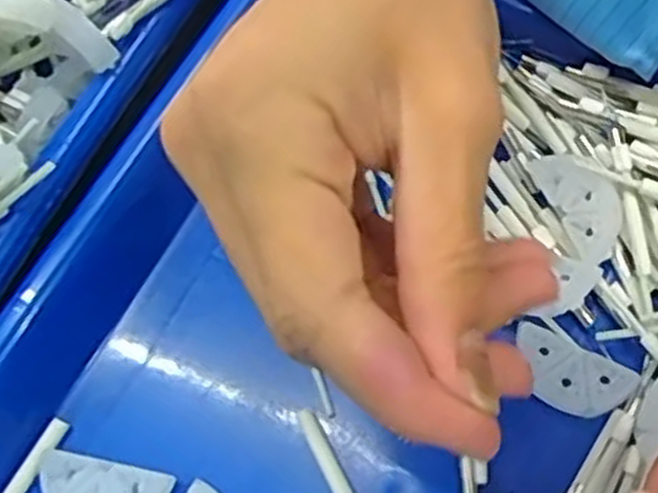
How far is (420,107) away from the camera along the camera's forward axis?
0.581 feet

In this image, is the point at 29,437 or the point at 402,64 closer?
the point at 402,64

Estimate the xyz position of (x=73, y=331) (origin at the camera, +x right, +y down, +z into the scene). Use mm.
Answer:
(-78, 27, 277)

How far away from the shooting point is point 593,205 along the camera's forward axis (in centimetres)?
25.3

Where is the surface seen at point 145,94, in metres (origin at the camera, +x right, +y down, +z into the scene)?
(-0.059, -0.050, 0.287)

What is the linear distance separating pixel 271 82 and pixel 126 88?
135mm

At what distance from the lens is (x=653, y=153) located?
25.6 cm

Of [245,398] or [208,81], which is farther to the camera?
[245,398]

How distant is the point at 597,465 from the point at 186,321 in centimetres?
13.6

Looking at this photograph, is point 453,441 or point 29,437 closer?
point 453,441

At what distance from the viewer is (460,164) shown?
175mm

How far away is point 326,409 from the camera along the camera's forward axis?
0.257m

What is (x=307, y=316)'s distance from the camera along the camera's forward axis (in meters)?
0.164

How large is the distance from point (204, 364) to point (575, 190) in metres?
0.129

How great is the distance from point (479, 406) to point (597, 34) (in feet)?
0.439

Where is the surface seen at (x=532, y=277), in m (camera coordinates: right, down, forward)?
(0.050, 0.008, 0.198)

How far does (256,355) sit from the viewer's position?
10.56 inches

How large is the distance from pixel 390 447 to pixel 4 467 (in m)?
0.117

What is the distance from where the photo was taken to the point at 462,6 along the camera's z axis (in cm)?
18.6

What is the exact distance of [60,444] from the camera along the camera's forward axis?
0.882 ft

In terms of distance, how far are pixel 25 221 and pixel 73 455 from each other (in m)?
0.072
